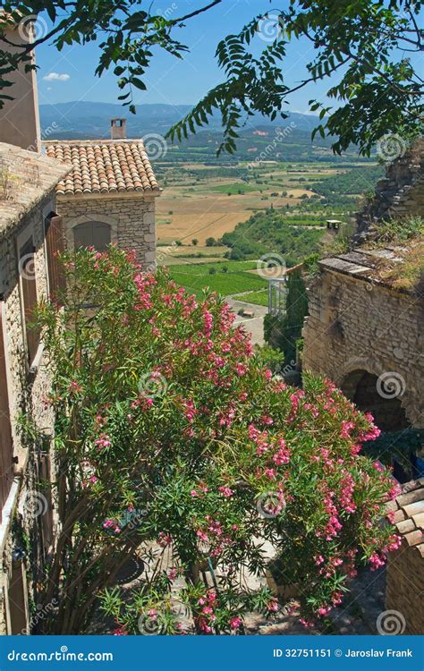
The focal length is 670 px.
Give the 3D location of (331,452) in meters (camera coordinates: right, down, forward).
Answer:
(1.04, 1.02, 5.83)

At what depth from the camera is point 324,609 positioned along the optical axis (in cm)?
530

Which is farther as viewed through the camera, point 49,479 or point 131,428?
point 49,479

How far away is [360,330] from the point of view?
10.8 meters

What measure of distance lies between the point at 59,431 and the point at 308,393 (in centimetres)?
258

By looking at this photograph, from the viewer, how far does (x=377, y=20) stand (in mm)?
5617

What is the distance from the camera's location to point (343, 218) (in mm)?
22516

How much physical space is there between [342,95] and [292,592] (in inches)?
217

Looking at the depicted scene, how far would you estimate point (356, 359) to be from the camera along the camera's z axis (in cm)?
1101

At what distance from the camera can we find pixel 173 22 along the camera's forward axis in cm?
446

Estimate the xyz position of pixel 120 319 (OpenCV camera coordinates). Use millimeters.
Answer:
(-909, -155, 6621)

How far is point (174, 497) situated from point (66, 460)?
2091 millimetres

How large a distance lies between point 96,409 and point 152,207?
11291 mm

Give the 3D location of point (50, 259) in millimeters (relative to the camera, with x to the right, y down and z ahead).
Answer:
(-2282, -1081, 9438)

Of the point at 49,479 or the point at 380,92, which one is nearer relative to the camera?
the point at 380,92

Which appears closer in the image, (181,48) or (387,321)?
(181,48)

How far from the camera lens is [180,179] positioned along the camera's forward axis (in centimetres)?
4284

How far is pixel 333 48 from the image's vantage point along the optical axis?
518 cm

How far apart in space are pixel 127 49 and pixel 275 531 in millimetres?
3924

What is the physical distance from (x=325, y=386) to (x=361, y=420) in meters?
0.47

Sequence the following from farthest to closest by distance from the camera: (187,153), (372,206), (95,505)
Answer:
(187,153), (372,206), (95,505)

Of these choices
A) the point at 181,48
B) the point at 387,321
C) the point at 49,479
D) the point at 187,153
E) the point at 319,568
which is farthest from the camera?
the point at 187,153

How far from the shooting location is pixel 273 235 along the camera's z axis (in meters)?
31.8
